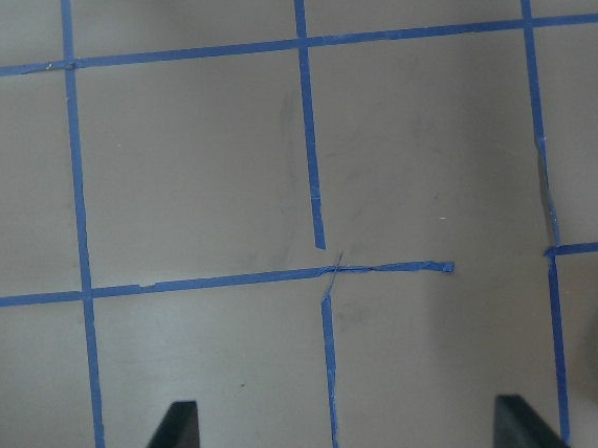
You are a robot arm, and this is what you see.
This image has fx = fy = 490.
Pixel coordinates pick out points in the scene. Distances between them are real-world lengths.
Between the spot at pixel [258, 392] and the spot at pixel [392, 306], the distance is 165 millimeters.
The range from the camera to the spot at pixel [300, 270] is 503 millimeters.
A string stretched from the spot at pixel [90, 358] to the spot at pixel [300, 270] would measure 234 millimeters.
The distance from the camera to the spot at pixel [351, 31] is 509 millimeters.
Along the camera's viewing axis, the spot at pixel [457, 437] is 497 millimeters out.
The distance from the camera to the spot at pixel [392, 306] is 501 millimeters.
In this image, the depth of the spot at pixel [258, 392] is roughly 500 millimeters.
